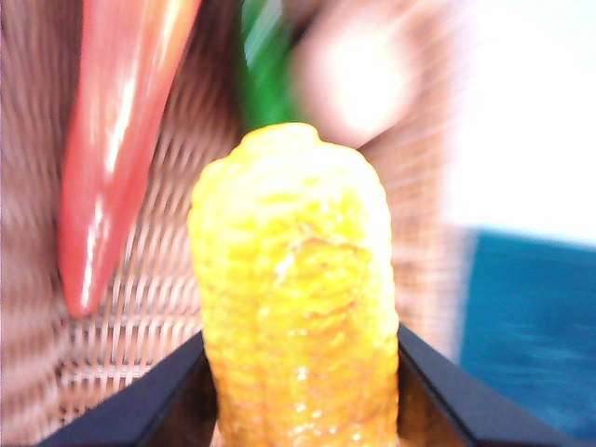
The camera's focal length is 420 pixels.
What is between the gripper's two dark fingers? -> A yellow ear of corn
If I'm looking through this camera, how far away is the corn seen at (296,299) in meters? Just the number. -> 0.078
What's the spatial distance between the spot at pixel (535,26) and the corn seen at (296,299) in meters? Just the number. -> 0.279
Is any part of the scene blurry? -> Yes, much of the background is blurry.
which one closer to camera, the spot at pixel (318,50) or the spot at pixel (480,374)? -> spot at pixel (318,50)
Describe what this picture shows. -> A gripper with dark fingers holds a bright yellow ear of corn above a woven brown basket containing a long red item, something green and a pale rounded object.
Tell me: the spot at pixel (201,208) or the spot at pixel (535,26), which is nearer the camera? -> spot at pixel (201,208)
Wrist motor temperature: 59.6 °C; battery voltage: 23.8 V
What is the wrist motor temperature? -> 59.6 °C
